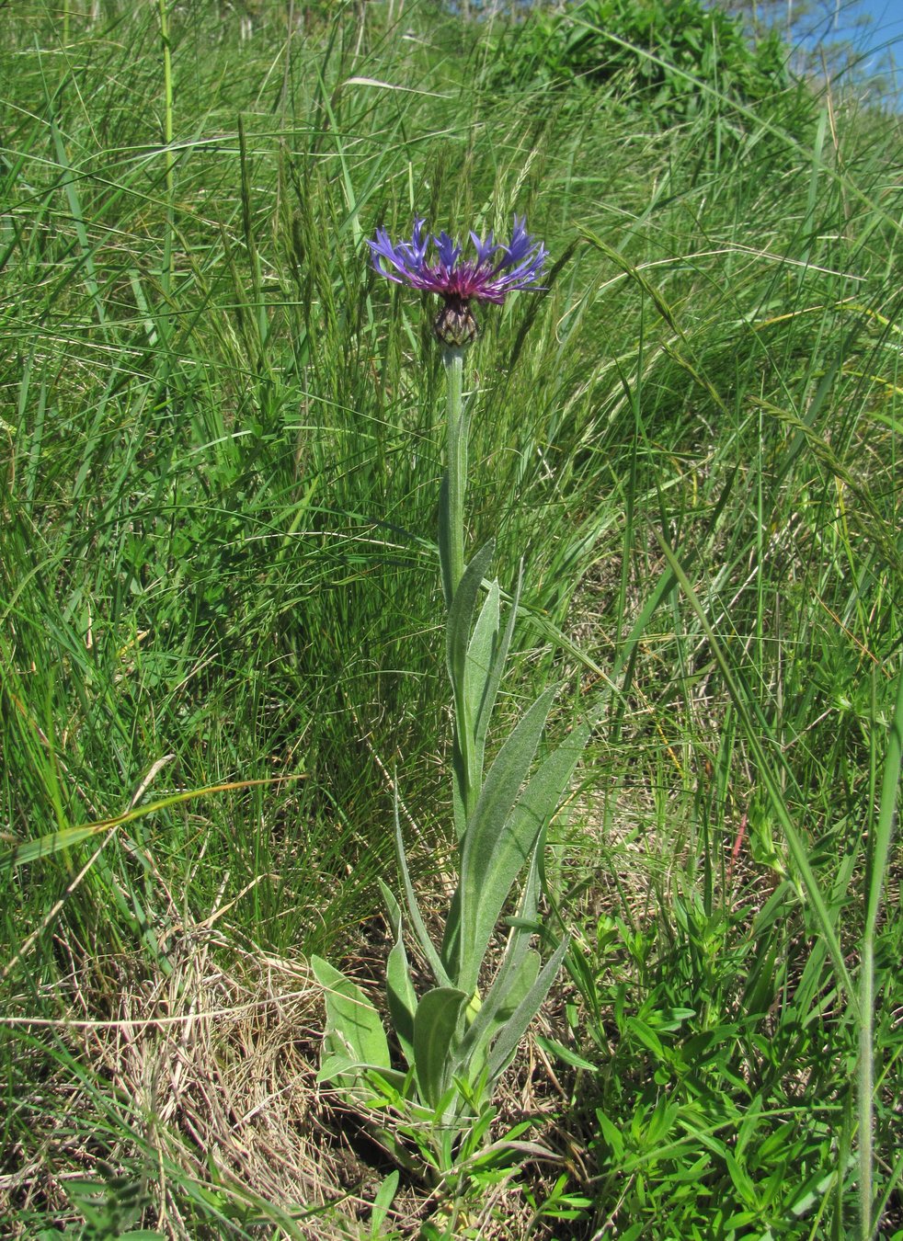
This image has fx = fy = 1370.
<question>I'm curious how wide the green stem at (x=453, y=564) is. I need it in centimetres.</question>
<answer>Around 0.6 centimetres</answer>
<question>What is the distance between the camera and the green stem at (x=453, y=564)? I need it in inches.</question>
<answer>Around 16.3 inches</answer>
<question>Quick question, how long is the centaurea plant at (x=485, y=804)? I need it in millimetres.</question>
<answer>Around 305 millimetres</answer>
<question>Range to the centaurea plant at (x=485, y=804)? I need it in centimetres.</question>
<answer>Around 43.1 centimetres</answer>
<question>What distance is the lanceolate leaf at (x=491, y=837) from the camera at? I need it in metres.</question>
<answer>Around 0.437 metres</answer>
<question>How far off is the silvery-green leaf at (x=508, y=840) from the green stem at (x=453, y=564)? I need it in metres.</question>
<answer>Around 0.102 metres</answer>
